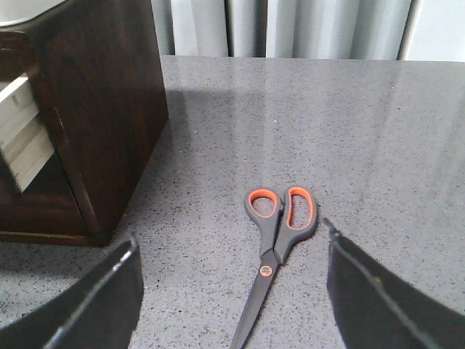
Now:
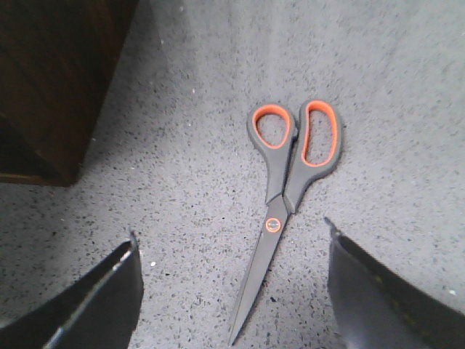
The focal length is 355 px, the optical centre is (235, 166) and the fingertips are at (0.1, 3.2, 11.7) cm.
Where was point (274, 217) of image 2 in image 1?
[266, 265]
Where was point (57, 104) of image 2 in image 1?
[108, 180]
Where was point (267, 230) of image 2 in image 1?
[261, 275]
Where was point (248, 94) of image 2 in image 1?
[245, 184]
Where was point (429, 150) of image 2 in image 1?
[385, 222]
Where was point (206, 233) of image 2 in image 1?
[212, 280]
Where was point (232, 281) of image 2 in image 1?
[233, 315]
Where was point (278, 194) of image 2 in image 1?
[269, 249]
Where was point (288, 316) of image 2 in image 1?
[280, 342]
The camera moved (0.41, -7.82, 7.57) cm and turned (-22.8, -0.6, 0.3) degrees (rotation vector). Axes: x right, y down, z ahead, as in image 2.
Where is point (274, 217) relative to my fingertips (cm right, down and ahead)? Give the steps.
Match in image 1: (266, 265)
Lens distortion: small
With the camera's turn undone = (266, 265) rotated by (22.8, 0.6, -0.3) degrees = (269, 121)
Shift in y = 121 - 217 = -96 px
Pixels from centre = 121 - 166 = -45 px
Depth = (focal length × move down - pixels from centre × move ahead) / shift = (355 × (-7.82) - (-45) × 7.57) / (-96) = (-2776.1 - (-340.65)) / (-96) = -2435.45 / (-96) = 25.4 cm
Right of the camera = (x - centre x) × depth / focal length = (274 - 235) × 25.4 / 355 = 2.8 cm
Down from the camera = (y - centre y) × depth / focal length = (217 - 166) × 25.4 / 355 = 3.6 cm
Offset = (right, down, depth) - fingertips = (2.8, 3.6, 25.4) - (0.1, 3.2, 11.7) = (2.7, 0.4, 13.7) cm
If I closed now, would that point be between the fingertips? no
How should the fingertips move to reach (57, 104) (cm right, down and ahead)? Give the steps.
Match in image 1: (108, 180)
Lens distortion: small
With the camera's turn undone = (108, 180) rotated by (22.8, 0.6, -0.3) degrees = (104, 34)
Shift in y = 34 - 104 = -70 px
Pixels from centre = 34 - 166 = -132 px
Depth = (focal length × move down - pixels from centre × move ahead) / shift = (355 × (-7.82) - (-132) × 7.57) / (-70) = (-2776.1 - (-999.24)) / (-70) = -1776.86 / (-70) = 25.4 cm
Right of the camera = (x - centre x) × depth / focal length = (57 - 235) × 25.4 / 355 = -12.7 cm
Down from the camera = (y - centre y) × depth / focal length = (104 - 166) × 25.4 / 355 = -4.4 cm
Offset = (right, down, depth) - fingertips = (-12.7, -4.4, 25.4) - (0.1, 3.2, 11.7) = (-12.8, -7.6, 13.7) cm
If I closed now, would that point be between the fingertips? no
